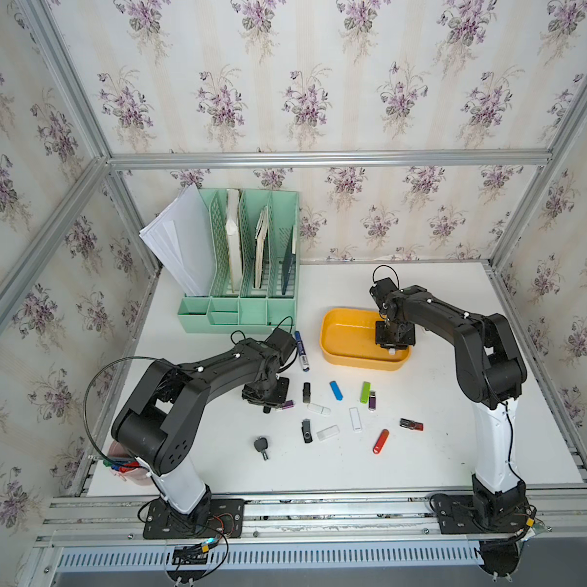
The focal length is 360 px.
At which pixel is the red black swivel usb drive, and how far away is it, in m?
(403, 422), 0.876 m
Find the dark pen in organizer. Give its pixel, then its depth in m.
(283, 287), 1.122 m
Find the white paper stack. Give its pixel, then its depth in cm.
(180, 232), 96.3 cm
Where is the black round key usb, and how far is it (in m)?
(260, 444), 0.819 m
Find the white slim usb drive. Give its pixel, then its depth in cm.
(357, 424), 87.3 cm
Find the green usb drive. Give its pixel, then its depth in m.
(366, 387), 0.933 m
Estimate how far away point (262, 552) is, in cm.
71.3
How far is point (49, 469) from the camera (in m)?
0.773
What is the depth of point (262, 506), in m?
0.772
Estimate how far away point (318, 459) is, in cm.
83.2
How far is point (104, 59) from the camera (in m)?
0.798
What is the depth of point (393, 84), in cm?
86.3
